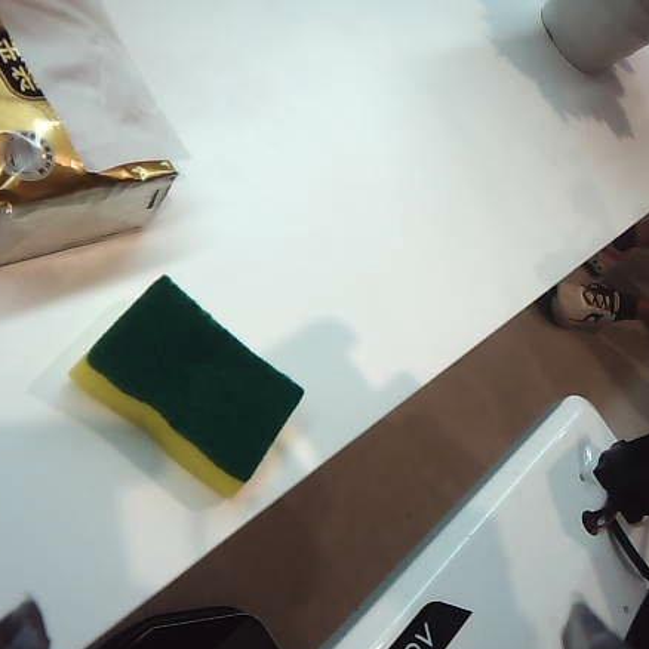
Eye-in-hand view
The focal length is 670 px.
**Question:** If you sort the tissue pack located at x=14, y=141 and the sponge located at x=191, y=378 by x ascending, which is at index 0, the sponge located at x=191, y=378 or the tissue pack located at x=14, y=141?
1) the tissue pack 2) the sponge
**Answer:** 1

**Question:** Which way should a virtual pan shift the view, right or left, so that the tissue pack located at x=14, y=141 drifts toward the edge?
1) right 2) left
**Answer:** 1

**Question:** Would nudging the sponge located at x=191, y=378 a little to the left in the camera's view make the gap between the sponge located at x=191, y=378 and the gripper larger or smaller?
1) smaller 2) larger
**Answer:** 2

